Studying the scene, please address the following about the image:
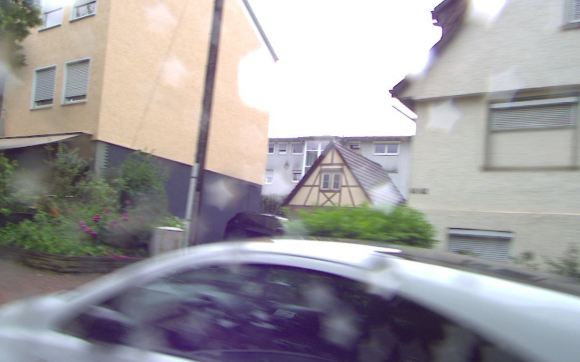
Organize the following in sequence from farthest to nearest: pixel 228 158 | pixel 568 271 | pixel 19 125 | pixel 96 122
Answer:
1. pixel 228 158
2. pixel 19 125
3. pixel 96 122
4. pixel 568 271

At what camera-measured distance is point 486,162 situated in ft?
33.7

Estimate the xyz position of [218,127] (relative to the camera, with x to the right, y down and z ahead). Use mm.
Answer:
(-3048, -2153, 19529)

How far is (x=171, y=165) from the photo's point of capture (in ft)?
56.7

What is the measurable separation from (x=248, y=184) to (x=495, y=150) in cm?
1298

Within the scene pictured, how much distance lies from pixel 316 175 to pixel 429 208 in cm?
1513

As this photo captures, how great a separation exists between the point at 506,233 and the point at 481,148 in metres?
1.83

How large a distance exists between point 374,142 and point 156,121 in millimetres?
25497

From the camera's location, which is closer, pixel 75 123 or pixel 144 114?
pixel 75 123

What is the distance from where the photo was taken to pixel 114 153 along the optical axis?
15.0 metres

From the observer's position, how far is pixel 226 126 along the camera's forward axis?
65.8ft

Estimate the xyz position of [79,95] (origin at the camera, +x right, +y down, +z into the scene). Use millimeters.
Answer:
(-6998, -2745, 15218)

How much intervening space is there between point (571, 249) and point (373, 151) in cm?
3044

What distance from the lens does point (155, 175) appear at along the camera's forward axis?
1655 centimetres

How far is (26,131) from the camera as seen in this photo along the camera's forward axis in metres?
16.5

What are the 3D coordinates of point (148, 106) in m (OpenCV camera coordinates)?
(-4.96, -2.51, 16.19)

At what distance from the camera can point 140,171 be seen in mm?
13787

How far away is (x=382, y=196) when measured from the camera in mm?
25694

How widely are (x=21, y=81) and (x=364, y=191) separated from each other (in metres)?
15.9

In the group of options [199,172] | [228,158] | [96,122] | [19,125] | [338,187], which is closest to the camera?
[199,172]

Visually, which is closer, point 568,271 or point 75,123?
point 568,271

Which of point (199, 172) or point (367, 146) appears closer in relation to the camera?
point (199, 172)

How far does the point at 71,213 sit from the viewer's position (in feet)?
36.3
